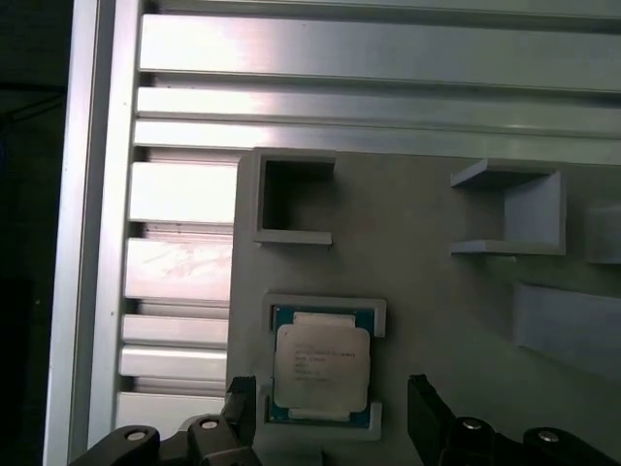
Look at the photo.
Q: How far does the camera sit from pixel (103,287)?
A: Pixel (103,287) sits about 20 centimeters away.
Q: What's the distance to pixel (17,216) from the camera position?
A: Depth: 106 centimeters.
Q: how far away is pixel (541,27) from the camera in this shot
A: Roughly 20 centimeters from the viewpoint.
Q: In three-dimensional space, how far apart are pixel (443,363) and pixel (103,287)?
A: It's about 18 centimeters.
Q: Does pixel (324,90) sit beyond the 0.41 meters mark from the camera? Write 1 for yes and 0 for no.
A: 0
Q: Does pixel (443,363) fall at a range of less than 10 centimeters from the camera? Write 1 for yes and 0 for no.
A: 0
